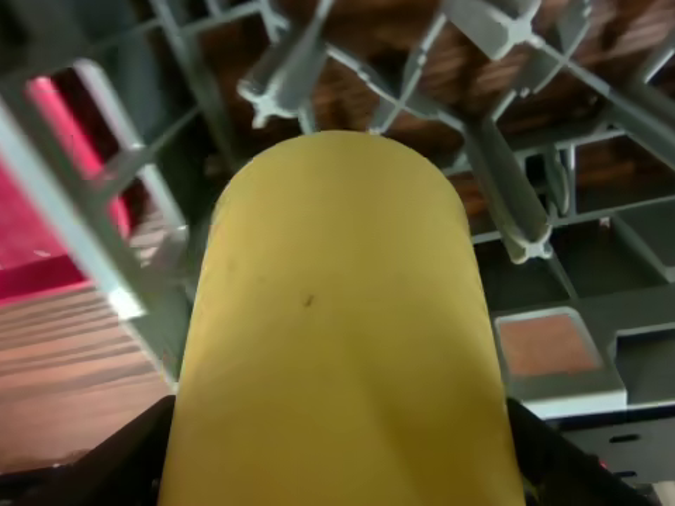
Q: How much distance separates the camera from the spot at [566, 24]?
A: 14.7 centimeters.
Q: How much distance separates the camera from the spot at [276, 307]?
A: 7.8 centimeters.
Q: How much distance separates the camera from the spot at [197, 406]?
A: 7.5 centimeters.
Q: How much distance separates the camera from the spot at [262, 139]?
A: 19.6 centimeters.
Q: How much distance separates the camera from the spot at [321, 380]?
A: 7.1 centimeters.
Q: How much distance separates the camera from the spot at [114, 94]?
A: 12.8 centimeters.
